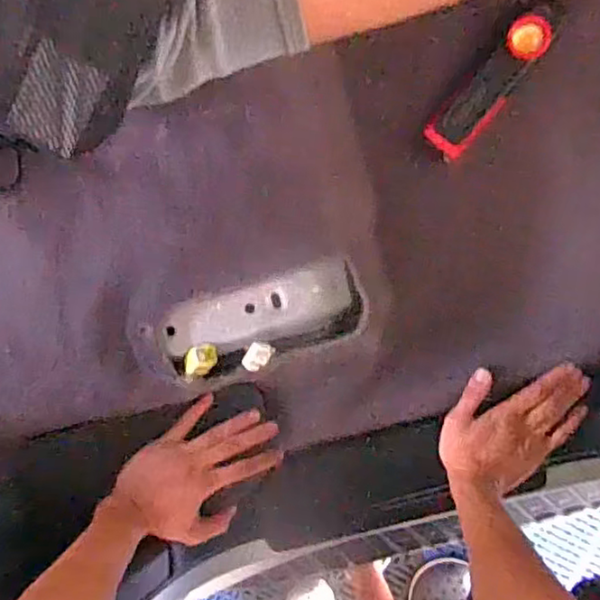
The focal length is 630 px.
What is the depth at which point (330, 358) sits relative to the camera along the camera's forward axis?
2.317 feet

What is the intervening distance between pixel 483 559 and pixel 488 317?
0.264m

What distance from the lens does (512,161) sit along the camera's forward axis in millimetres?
669

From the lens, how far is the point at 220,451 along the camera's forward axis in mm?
640

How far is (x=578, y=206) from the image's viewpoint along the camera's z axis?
672 millimetres

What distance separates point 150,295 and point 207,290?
50mm

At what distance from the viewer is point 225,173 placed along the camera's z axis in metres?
0.549

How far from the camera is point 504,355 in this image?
70.1cm

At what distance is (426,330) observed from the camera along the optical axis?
711mm

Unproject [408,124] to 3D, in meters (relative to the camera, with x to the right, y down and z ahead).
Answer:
(0.108, -0.176, 0.655)

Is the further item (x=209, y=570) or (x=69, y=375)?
(x=209, y=570)

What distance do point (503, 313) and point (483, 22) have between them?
0.952ft

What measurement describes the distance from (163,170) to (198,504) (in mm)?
333

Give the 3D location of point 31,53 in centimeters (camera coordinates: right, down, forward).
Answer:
(-16.4, -15.0, 38.7)

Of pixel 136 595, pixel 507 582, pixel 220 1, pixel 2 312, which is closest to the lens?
pixel 220 1

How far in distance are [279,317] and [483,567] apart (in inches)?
10.84

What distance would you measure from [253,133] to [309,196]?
7.1 cm

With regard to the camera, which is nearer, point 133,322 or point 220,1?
point 220,1

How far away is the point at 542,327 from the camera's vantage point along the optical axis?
0.689 meters

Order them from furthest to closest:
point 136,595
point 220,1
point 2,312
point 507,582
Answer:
point 136,595 > point 2,312 > point 507,582 > point 220,1

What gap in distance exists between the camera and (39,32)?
38.2 cm

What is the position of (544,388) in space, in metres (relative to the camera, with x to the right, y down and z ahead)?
(0.258, 0.094, 0.681)

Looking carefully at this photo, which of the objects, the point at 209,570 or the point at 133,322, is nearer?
the point at 133,322
